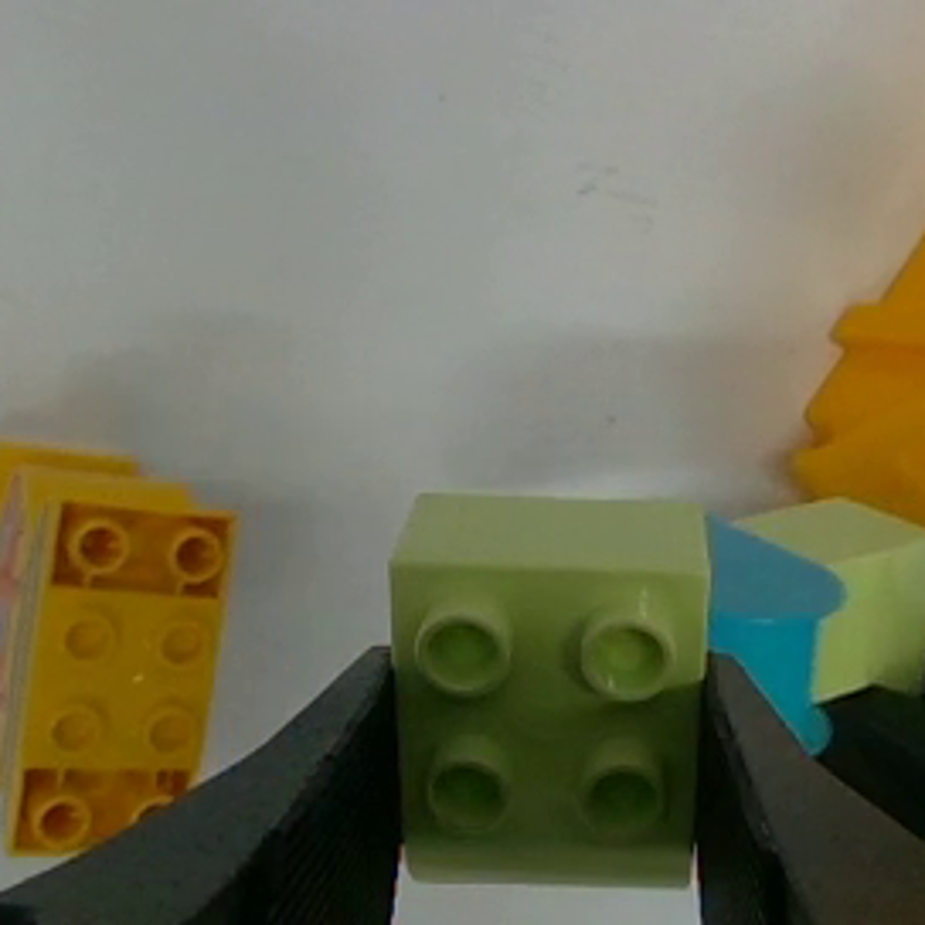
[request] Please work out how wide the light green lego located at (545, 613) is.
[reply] About 30 millimeters across.
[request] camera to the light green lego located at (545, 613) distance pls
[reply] The depth is 129 millimeters.
